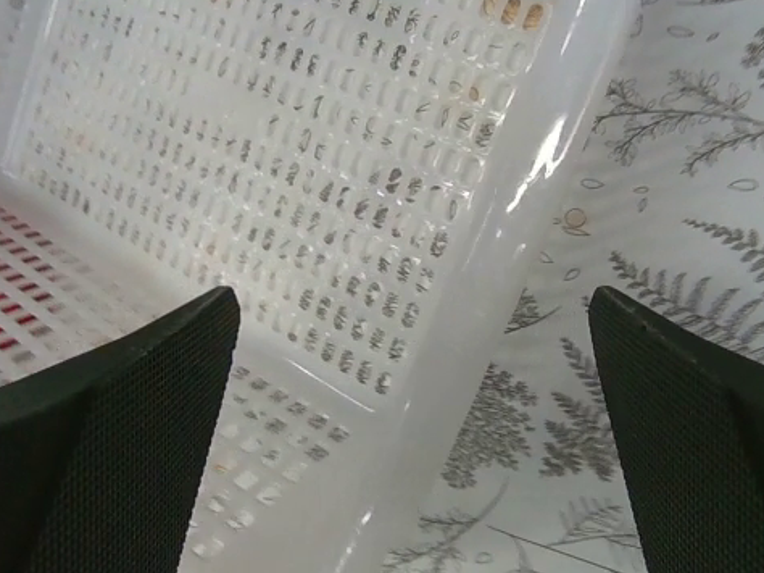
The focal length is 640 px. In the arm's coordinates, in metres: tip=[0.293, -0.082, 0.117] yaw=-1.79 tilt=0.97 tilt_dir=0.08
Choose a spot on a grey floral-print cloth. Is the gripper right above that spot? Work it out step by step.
Grey floral-print cloth: at (751, 194)
Spot straight below the gripper: (523, 278)
Error right in the picture ≈ 0.080 m
Error up in the picture ≈ 0.030 m
Picture right, in the arm's axes = (cos(yaw), sin(yaw)) = (cos(-1.79), sin(-1.79)) = (-0.217, -0.976)
Picture up, in the arm's axes = (-sin(yaw), cos(yaw)) = (0.976, -0.217)
Move = error right · picture right + error up · picture up = 0.080 · (-0.217, -0.976) + 0.030 · (0.976, -0.217) = (0.012, -0.085) m
Target = tip + move = (0.293, -0.082) + (0.012, -0.085) = (0.305, -0.167) m
Length of the move = √(0.012² + (-0.085)²) = 0.086 m
Lined up (within 0.02 m)? 0.086 ≥ 0.02, so no
